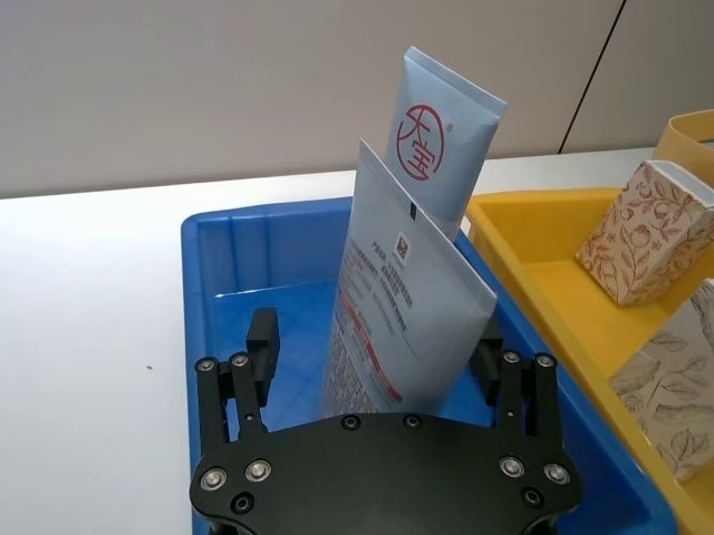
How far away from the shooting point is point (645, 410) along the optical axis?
25.9 centimetres

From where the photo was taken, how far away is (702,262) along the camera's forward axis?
32.8cm

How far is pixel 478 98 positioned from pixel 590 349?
8.66 inches

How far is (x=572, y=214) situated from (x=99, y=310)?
37.2 cm

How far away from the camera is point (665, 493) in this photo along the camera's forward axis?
0.589 feet

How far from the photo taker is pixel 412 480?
4.18 inches

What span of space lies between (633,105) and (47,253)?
26.45 inches

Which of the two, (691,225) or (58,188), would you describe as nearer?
(691,225)

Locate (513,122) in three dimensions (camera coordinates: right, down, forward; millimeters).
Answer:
(190, -178, 528)

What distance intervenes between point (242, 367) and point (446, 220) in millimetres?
131

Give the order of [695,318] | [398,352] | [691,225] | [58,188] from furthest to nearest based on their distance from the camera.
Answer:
1. [58,188]
2. [691,225]
3. [695,318]
4. [398,352]

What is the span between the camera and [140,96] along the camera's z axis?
1.248ft

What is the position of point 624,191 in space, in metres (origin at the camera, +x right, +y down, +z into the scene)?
(0.212, -0.062, 0.345)

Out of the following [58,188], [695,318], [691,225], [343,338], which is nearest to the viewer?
[343,338]

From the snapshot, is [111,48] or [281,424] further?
[111,48]

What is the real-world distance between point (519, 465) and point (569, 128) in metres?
0.558

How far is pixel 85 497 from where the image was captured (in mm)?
223

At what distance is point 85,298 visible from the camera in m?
0.317

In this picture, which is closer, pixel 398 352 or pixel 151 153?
pixel 398 352

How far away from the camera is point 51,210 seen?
1.267 ft

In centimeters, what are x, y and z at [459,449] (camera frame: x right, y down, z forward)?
(2.7, 4.7, 11.4)

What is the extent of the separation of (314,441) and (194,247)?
0.617ft

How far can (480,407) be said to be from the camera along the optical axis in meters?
0.277
